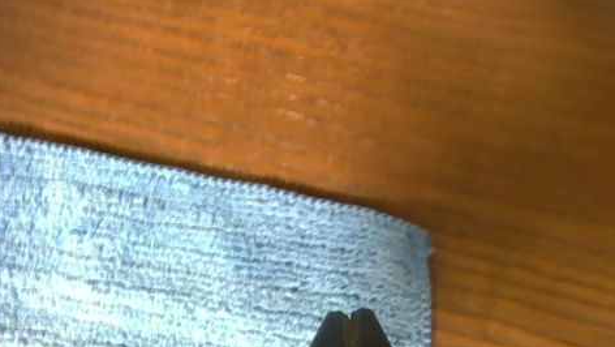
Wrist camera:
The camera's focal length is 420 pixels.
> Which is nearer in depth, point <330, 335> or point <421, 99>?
point <330, 335>
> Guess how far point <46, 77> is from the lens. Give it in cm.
15.9 cm
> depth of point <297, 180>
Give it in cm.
14.3 cm
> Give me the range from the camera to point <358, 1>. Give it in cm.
14.4 cm
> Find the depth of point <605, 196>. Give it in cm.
12.8 cm
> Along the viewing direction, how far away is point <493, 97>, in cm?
13.5 cm
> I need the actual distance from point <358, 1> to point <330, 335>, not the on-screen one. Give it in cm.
11.2 cm
